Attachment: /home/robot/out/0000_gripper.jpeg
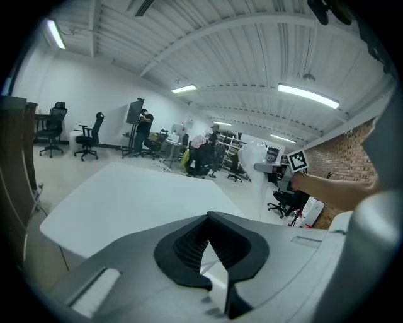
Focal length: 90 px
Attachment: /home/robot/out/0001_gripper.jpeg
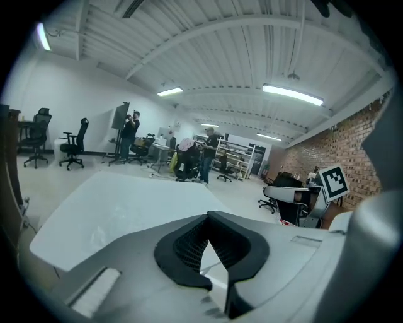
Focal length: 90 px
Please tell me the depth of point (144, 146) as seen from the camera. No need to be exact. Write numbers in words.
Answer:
two hundred eighty-three centimetres
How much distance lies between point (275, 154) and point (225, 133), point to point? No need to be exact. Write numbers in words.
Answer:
two hundred eighty-four centimetres
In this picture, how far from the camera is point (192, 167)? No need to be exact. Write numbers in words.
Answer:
one hundred ninety-six centimetres
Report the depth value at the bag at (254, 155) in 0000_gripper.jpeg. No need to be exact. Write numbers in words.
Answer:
thirty-seven centimetres
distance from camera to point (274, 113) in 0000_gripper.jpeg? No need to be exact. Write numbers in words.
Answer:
two hundred sixty-one centimetres
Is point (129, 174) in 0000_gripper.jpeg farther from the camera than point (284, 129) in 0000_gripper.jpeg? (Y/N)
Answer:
N
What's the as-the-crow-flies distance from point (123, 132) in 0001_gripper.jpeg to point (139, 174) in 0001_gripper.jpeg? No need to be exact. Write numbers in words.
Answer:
one hundred thirty-eight centimetres
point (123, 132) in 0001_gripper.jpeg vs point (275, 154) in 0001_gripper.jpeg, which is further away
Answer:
point (275, 154) in 0001_gripper.jpeg
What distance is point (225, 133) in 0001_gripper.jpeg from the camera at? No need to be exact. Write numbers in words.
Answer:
four hundred ninety-four centimetres
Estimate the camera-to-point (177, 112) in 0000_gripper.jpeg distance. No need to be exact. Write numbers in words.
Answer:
three hundred ninety-nine centimetres
